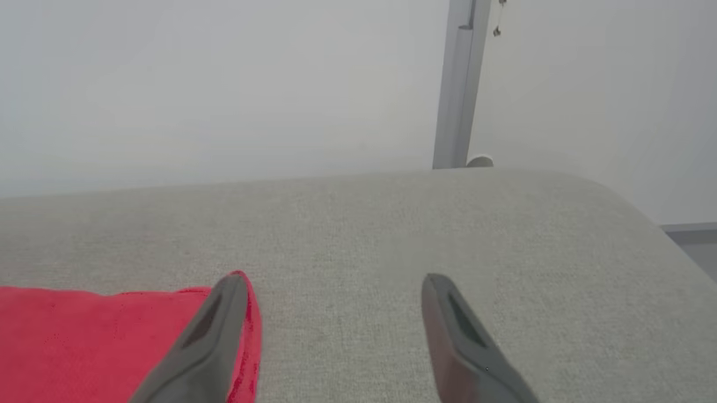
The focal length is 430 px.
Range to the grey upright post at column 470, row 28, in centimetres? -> 57.5 cm.
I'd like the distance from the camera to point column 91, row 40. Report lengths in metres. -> 0.484 m.
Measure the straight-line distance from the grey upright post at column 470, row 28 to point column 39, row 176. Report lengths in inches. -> 24.1 in.
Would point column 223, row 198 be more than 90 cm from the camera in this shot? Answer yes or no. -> No.
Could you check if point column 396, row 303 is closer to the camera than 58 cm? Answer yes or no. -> Yes.
